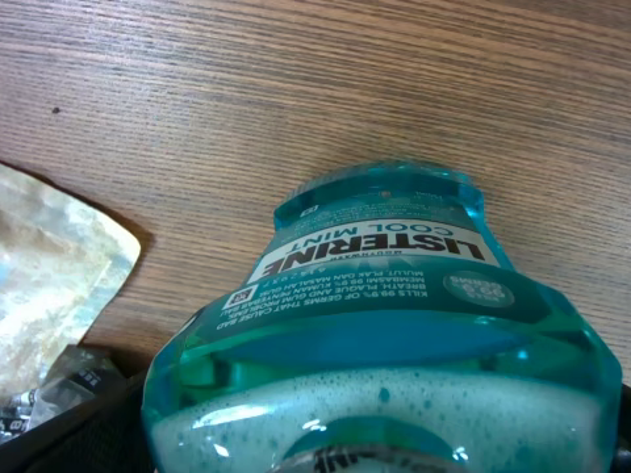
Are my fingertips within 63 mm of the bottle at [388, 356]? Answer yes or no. yes
